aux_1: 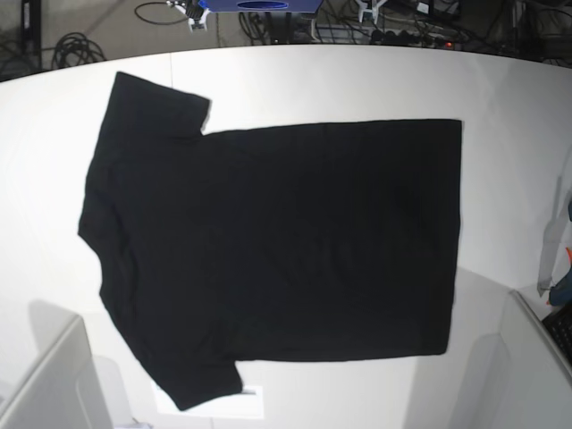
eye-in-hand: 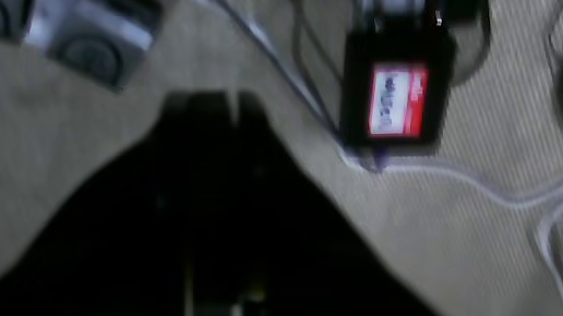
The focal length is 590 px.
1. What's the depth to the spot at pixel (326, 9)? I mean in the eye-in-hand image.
64.8 centimeters
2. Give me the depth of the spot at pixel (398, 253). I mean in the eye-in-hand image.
89.9 centimeters
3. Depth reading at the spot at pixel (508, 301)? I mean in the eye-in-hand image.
97.2 centimeters
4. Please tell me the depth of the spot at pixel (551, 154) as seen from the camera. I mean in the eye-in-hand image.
81.8 centimeters
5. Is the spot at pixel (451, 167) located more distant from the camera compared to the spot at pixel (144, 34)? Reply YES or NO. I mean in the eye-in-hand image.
YES
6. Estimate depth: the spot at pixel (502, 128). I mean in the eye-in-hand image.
78.7 centimeters
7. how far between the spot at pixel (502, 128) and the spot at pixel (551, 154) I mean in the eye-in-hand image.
8.4 centimeters
